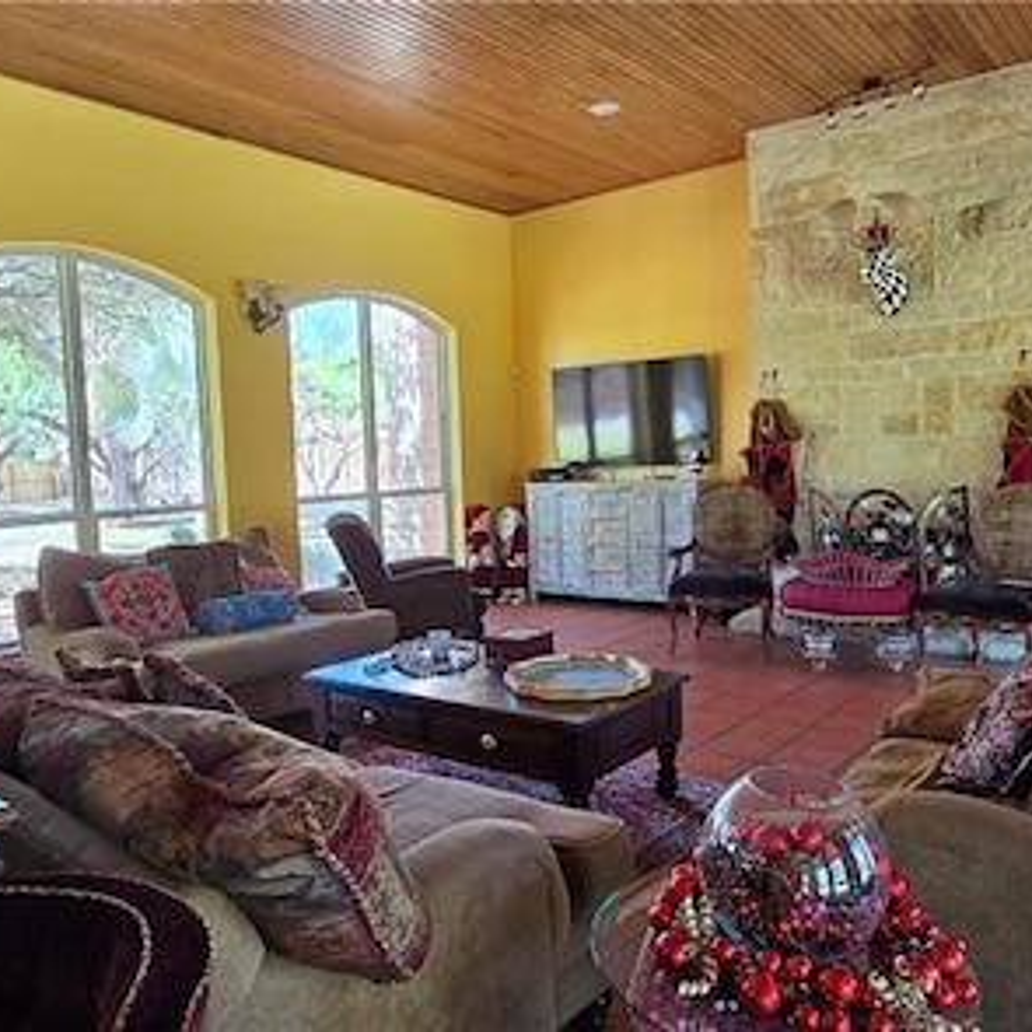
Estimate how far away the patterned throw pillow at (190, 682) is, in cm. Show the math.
Opposite edges: (143, 654), (245, 715)
Real span: about 25.8 cm
Span in pixels = sqrt((245 - 143)^2 + (715 - 654)^2) = 119 px
Focal length: about 1010 px
Distance = focal length * real span / span in pixels = 1010 * 25.8 / 119 = 219.0 cm
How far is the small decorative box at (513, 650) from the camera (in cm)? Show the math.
Opposite edges: (484, 655), (554, 634)
Real span: about 26.3 cm
Span in pixels = sqrt((554 - 484)^2 + (655 - 634)^2) = 73 px
Distance = focal length * real span / span in pixels = 1010 * 26.3 / 73 = 363.9 cm
